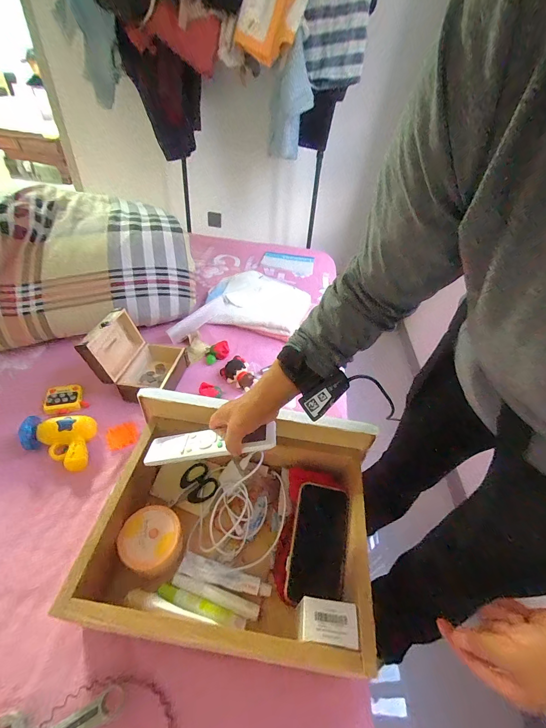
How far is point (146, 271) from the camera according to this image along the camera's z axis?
74.0cm

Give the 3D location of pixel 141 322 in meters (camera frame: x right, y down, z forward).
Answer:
(-0.336, -0.106, 0.773)

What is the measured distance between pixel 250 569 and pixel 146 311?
609mm

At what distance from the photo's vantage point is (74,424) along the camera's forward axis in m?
0.554

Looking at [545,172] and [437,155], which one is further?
[437,155]

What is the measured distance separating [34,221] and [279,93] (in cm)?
110.8

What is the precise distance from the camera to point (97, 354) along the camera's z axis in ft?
2.104

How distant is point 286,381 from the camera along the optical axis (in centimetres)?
40.0

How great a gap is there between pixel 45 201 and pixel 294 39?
41.89 inches

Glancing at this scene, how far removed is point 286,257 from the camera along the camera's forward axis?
1247 mm

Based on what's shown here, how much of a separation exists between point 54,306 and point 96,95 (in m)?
1.205

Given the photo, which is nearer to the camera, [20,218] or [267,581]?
[267,581]

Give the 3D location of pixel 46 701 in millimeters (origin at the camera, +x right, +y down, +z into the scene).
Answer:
(-249, 370, 334)

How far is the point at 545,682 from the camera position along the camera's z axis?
0.819 ft

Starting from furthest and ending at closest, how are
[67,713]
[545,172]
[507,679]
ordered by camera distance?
[67,713] → [507,679] → [545,172]

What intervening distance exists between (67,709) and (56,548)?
0.606 feet

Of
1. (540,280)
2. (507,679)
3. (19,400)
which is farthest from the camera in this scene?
(19,400)

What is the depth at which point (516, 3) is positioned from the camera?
0.128 meters

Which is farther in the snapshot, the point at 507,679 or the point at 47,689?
the point at 47,689

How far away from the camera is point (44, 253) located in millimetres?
689

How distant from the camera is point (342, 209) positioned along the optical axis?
1.831 m

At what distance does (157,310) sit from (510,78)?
2.459 feet

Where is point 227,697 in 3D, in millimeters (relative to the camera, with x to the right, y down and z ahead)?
(-56, 407, 371)
